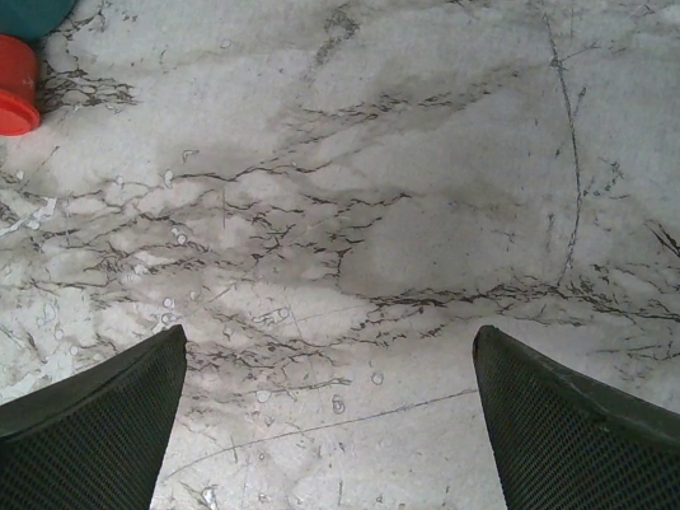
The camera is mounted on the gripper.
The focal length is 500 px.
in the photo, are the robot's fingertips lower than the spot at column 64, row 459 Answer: No
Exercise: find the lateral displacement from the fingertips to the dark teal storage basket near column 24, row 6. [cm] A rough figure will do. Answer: Left 15 cm
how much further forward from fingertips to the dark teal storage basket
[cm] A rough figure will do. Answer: 18 cm
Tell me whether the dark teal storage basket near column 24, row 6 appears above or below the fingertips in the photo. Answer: Above
